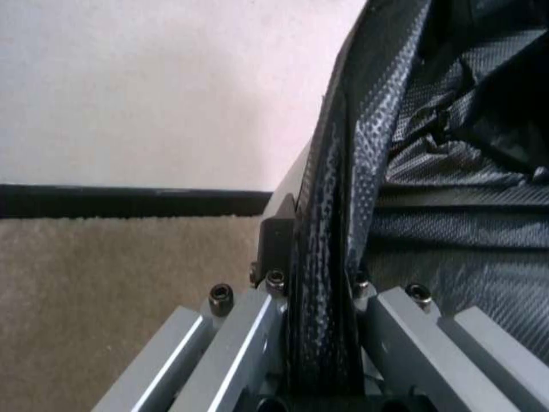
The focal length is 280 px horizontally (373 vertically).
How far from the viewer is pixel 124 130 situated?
1.202 ft

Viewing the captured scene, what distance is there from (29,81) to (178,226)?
262 millimetres

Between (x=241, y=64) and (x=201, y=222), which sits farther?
(x=201, y=222)

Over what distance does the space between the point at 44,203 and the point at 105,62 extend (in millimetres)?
203

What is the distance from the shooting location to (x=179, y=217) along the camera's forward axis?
51.2cm

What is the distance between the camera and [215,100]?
15.16 inches

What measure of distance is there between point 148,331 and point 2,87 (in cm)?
27.5

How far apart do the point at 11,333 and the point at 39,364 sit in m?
0.044

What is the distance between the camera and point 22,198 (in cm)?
37.5

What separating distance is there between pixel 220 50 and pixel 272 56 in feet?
0.231

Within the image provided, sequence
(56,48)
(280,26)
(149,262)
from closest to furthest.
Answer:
(56,48), (280,26), (149,262)

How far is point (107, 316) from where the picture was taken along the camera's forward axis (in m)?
0.389

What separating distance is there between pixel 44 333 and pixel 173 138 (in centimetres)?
24.8

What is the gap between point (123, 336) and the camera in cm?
38.7

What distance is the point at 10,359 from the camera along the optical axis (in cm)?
32.5

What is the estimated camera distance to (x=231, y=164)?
47.8 cm

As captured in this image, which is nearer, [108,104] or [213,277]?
[108,104]

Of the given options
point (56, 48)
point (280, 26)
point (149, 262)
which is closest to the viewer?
point (56, 48)

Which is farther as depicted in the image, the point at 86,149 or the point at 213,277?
the point at 213,277

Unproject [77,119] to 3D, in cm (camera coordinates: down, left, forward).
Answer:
(-8.1, 24.1, 33.5)

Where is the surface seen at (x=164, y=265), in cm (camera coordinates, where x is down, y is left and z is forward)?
(7.1, 18.4, 46.1)

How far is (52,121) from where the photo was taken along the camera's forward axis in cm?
32.5

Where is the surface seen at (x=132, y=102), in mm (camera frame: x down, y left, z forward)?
(-99, 178, 344)
